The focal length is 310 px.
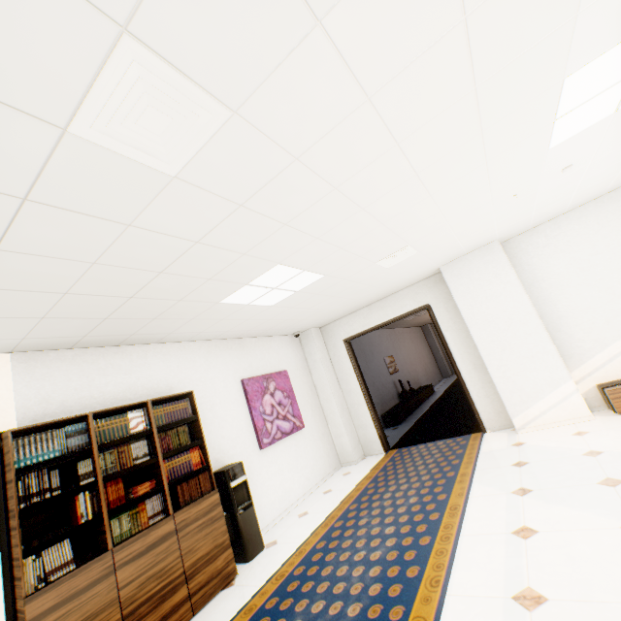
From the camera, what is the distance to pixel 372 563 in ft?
9.61

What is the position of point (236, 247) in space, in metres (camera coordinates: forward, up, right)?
(2.64, 0.53, -0.63)

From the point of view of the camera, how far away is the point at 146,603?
2.83 meters

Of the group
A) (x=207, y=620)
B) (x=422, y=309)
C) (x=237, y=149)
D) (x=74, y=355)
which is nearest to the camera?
(x=237, y=149)

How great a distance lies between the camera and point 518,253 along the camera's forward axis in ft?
17.6

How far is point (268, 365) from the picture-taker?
608cm

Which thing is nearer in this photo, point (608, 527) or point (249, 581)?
point (608, 527)

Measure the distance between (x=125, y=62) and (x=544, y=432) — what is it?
6.08 metres

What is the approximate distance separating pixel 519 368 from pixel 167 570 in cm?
538

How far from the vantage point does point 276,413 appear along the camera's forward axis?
5621 mm

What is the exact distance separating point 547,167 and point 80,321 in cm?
490

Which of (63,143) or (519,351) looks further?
(519,351)

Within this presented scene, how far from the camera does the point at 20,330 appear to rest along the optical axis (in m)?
2.75

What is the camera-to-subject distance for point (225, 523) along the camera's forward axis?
370cm

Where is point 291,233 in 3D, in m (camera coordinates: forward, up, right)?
(2.71, 0.67, -0.17)

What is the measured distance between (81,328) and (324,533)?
3.66 meters

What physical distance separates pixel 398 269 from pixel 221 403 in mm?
3483

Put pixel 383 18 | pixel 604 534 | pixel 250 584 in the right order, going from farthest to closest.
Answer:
pixel 250 584 > pixel 604 534 > pixel 383 18

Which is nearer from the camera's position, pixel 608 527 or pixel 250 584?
pixel 608 527

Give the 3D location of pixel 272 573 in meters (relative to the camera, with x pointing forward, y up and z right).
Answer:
(3.37, -2.86, -0.42)

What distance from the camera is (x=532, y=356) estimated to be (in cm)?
488

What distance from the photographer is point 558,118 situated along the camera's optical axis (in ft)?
7.89

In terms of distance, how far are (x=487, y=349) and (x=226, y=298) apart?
4333 millimetres
